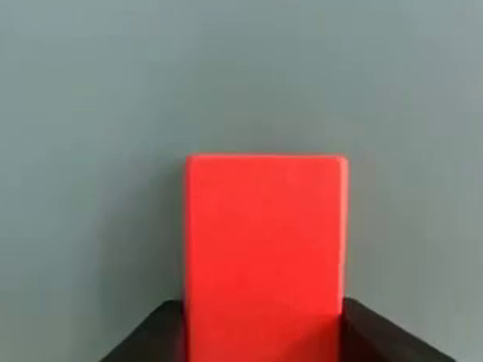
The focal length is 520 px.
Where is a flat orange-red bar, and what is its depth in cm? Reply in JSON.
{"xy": [264, 299], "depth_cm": 9.6}
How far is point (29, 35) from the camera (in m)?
0.105
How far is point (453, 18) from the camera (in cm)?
10.8
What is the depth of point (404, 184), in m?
0.111
